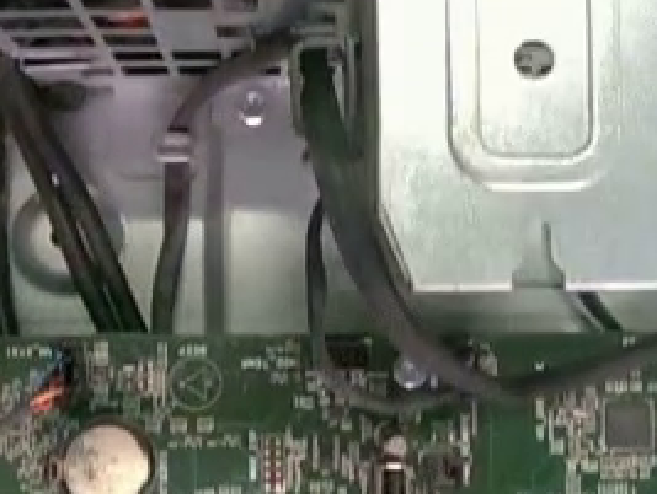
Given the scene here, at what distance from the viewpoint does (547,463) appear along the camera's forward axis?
0.23 m

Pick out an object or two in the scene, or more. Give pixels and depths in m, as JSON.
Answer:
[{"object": "metal drive cage", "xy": [532, 43], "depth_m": 0.154}]

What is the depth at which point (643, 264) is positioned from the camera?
153 millimetres

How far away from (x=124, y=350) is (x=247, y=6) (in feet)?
0.29

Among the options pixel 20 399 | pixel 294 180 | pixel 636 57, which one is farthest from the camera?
pixel 294 180

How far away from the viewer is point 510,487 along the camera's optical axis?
0.762 ft

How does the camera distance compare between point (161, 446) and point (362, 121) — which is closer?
point (362, 121)

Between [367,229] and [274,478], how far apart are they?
0.09 metres

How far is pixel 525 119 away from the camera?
153 millimetres

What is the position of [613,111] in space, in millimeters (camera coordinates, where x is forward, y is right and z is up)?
(154, 44, 21)

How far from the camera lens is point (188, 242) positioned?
0.25 metres

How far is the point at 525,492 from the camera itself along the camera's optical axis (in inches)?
9.15

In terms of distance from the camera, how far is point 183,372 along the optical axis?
0.23 metres

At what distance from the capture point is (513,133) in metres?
0.15

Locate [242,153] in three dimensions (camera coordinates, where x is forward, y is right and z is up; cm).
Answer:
(24.6, -2.2, 2.3)

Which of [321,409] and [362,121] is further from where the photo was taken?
[321,409]

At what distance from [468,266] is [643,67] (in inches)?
1.63

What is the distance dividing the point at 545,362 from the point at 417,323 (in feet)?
0.24
